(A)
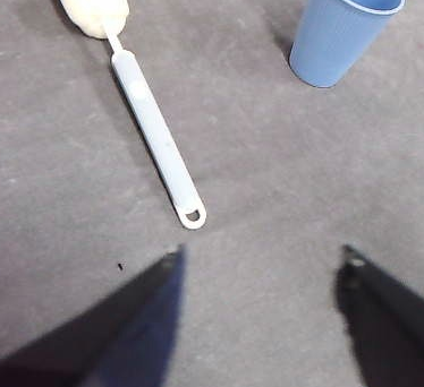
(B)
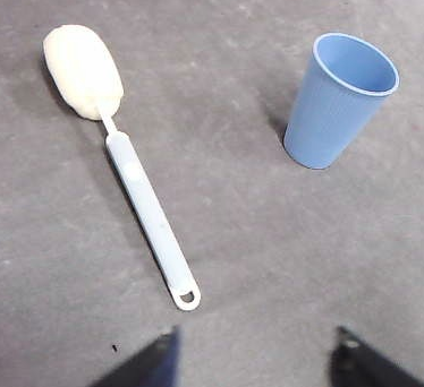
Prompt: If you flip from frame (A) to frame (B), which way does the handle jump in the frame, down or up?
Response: Down.

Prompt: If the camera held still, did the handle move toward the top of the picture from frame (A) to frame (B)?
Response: No.

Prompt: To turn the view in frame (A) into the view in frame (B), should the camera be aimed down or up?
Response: Up.

